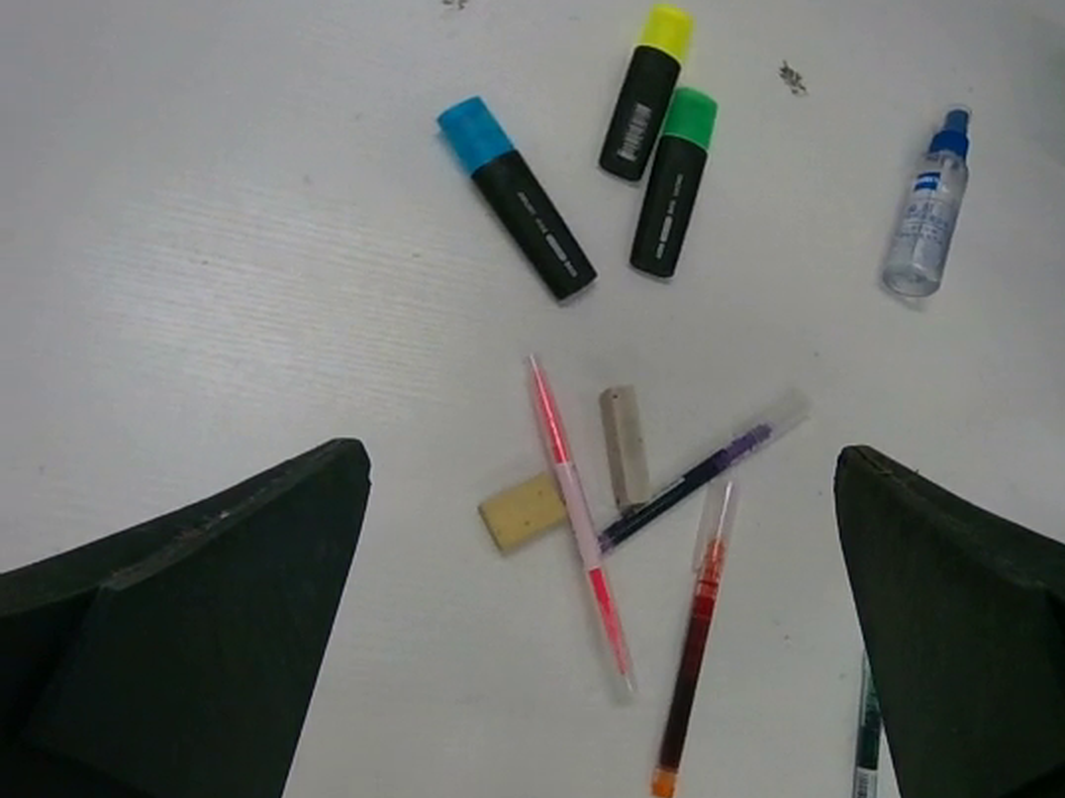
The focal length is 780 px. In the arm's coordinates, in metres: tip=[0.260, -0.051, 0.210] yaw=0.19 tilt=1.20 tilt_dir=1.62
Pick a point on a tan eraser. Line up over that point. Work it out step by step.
Tan eraser: pixel (525, 509)
Going straight down, the gripper lands at: (451, 532)
Error right in the picture ~ 0.029 m
Error up in the picture ~ 0.010 m
Picture right, in the arm's axes = (cos(yaw), sin(yaw)) = (cos(0.19), sin(0.19)) = (0.982, 0.189)
Picture up, in the arm's axes = (-sin(yaw), cos(yaw)) = (-0.189, 0.982)
Move = error right * picture right + error up * picture up = 0.029 * (0.982, 0.189) + 0.010 * (-0.189, 0.982) = (0.027, 0.015) m
Target = tip + move = (0.260, -0.051) + (0.027, 0.015) = (0.287, -0.036) m
Length of the move = sqrt(0.027**2 + 0.015**2) = 0.031 m
Lined up to begin with (within 0.02 m)? 0.031 >= 0.02, so no
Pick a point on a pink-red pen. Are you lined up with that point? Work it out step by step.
Pink-red pen: pixel (547, 410)
Going straight down, the gripper lands at: (451, 532)
Error right in the picture ~ 0.038 m
Error up in the picture ~ 0.055 m
Picture right, in the arm's axes = (cos(yaw), sin(yaw)) = (cos(0.19), sin(0.19)) = (0.982, 0.189)
Picture up, in the arm's axes = (-sin(yaw), cos(yaw)) = (-0.189, 0.982)
Move = error right * picture right + error up * picture up = 0.038 * (0.982, 0.189) + 0.055 * (-0.189, 0.982) = (0.027, 0.061) m
Target = tip + move = (0.260, -0.051) + (0.027, 0.061) = (0.287, 0.010) m
Length of the move = sqrt(0.027**2 + 0.061**2) = 0.067 m
Lined up (within 0.02 m)? 0.067 >= 0.02, so no
